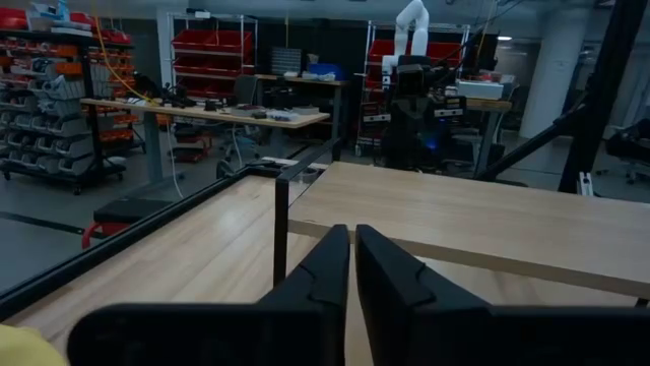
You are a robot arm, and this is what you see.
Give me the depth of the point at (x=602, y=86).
Approximately 602 mm.
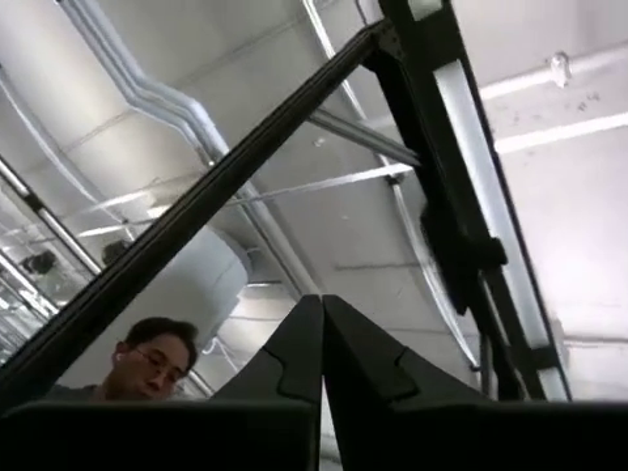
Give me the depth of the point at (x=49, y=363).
Approximately 245 mm.
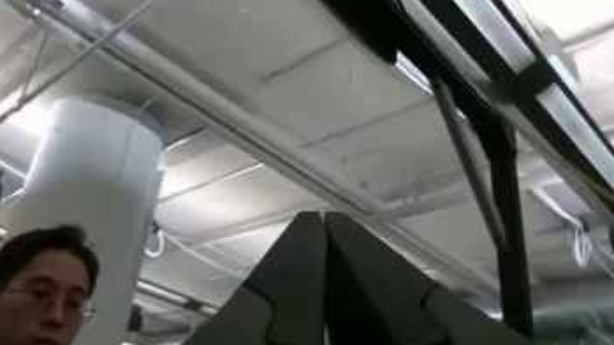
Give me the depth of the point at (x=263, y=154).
Approximately 3187 mm.
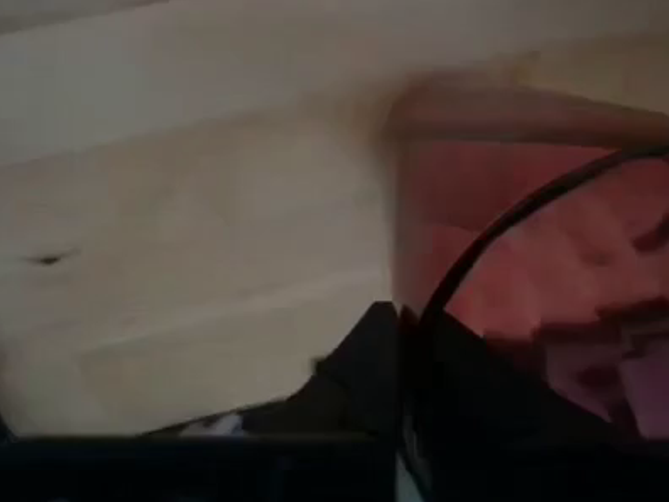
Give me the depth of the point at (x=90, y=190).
Approximately 224 mm.
